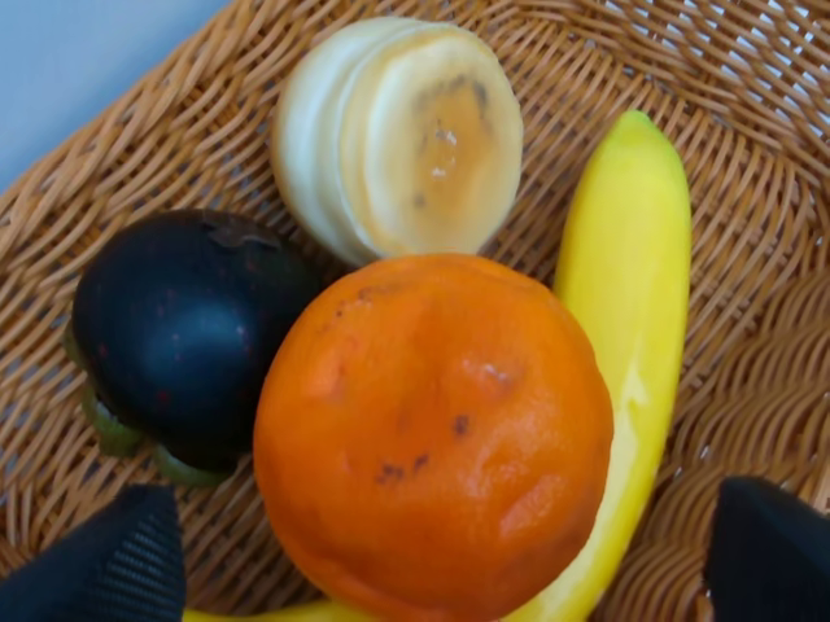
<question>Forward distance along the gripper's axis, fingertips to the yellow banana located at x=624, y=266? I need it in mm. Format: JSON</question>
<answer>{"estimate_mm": 87}</answer>
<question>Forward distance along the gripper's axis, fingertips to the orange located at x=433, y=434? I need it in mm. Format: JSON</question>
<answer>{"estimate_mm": 12}</answer>
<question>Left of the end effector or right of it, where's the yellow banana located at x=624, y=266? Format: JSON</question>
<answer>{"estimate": "right"}</answer>
